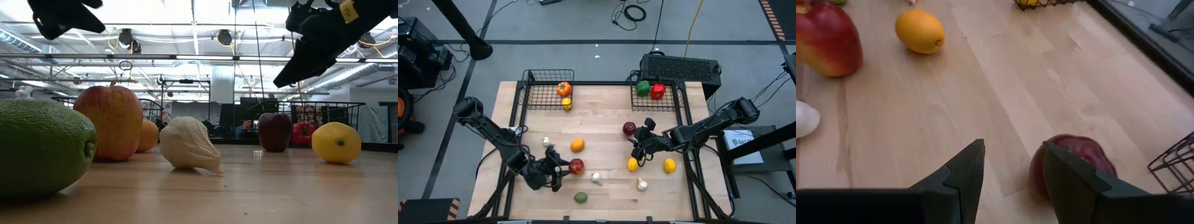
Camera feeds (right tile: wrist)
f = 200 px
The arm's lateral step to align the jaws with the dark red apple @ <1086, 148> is 6.5 cm to the right.
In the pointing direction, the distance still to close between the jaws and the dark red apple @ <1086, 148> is 5.3 cm.
